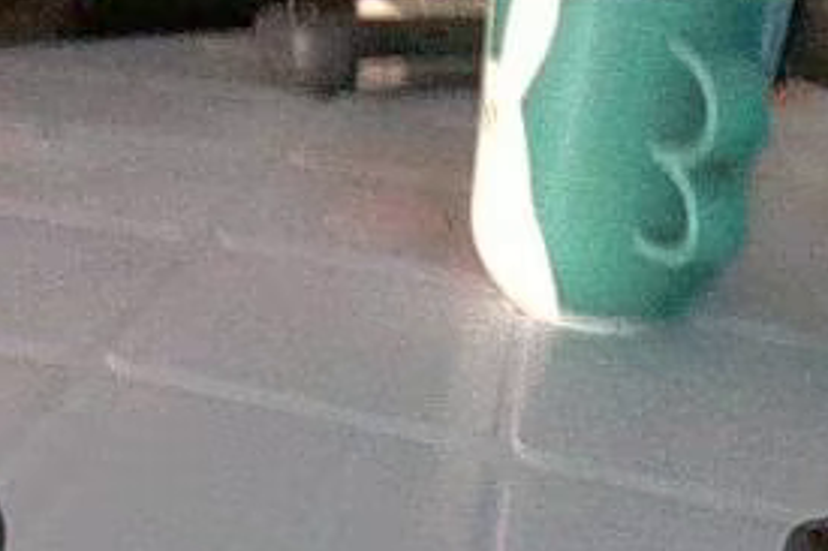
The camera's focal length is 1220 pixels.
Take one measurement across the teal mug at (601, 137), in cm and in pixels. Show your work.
Real span ≈ 7.6 cm
Opposite edges: (480, 122), (755, 158)
Span in the image = √((755 − 480)² + (158 − 122)²) = 277 px
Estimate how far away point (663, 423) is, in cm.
29.6
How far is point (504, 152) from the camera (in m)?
0.341
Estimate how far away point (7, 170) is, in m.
0.468
